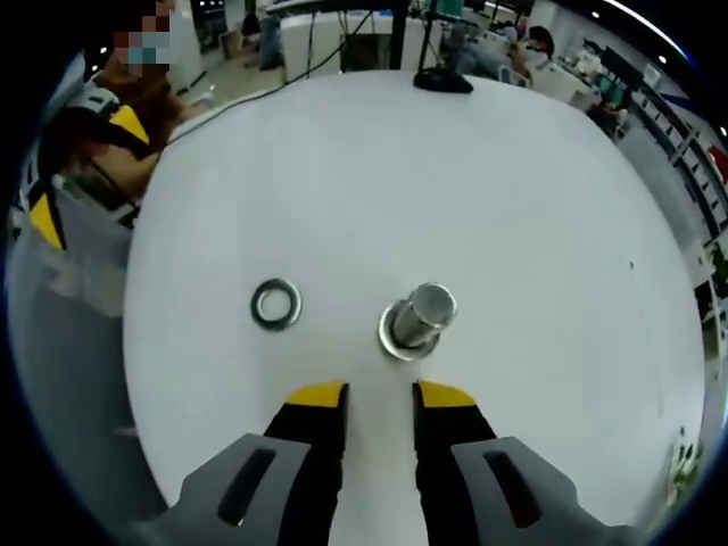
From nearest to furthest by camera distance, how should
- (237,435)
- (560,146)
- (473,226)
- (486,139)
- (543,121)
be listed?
(237,435) → (473,226) → (486,139) → (560,146) → (543,121)

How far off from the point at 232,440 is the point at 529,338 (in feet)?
0.72

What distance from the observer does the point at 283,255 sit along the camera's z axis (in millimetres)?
166

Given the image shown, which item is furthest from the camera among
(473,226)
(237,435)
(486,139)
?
(486,139)

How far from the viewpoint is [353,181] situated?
0.645 feet

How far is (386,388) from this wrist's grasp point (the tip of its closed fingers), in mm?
10

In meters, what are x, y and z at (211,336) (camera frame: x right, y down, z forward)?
(-0.114, 0.041, 0.139)

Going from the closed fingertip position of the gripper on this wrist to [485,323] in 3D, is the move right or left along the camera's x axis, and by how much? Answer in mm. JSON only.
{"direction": "right", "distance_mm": 74}

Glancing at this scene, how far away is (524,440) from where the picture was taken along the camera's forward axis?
117 mm

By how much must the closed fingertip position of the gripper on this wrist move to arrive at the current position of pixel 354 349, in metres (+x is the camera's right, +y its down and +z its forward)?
(-0.015, -0.018, 0.017)

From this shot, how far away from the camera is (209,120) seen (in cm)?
25.4

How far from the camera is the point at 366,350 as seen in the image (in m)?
0.14

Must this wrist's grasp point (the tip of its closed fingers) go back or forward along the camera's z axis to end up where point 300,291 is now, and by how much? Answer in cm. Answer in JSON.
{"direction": "forward", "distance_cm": 3.0}

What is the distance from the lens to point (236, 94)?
170.6 centimetres

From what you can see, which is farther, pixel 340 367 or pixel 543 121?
pixel 543 121

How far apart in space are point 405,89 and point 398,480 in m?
0.46

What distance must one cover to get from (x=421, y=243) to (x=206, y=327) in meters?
0.17

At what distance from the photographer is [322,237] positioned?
17.3 cm

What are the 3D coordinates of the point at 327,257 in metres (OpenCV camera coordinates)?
(-0.031, -0.014, 0.166)

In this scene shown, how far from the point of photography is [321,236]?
6.82 inches

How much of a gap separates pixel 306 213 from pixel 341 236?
0.04 metres

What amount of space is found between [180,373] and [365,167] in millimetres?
232

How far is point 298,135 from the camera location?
225mm

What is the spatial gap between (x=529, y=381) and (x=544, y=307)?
0.200 ft

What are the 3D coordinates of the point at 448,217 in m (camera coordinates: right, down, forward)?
(0.062, -0.049, 0.185)

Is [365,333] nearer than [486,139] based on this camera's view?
Yes

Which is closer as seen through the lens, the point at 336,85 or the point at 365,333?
the point at 365,333
